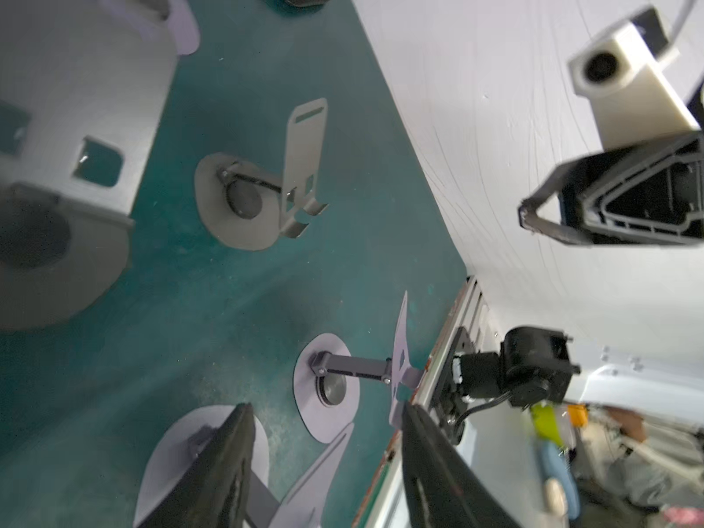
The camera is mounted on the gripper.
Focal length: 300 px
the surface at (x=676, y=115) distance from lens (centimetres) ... 21
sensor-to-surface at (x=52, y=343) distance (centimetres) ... 14
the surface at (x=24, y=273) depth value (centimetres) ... 13
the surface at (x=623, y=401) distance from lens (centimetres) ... 39
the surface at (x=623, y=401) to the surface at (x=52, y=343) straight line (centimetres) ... 55
